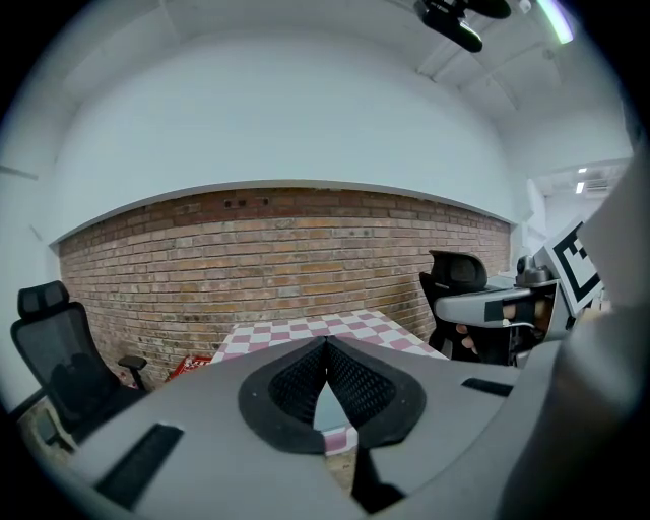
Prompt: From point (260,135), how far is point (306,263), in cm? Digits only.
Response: 65.2

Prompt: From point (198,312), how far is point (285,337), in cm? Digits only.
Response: 51.8

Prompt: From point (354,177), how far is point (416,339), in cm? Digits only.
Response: 75.9

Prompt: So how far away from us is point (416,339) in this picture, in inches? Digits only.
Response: 20.7

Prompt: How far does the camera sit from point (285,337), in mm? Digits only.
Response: 614

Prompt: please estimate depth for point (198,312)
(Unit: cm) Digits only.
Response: 67.1

